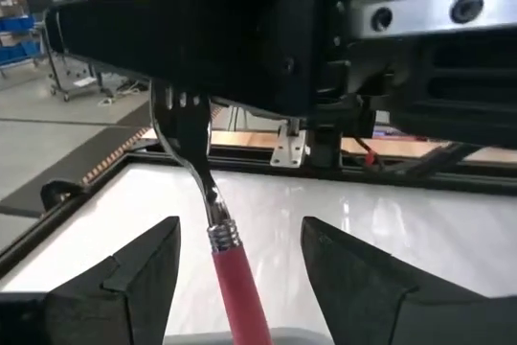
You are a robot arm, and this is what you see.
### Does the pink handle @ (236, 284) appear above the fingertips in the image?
no

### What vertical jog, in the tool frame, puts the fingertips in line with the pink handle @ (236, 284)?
2.8 centimetres down

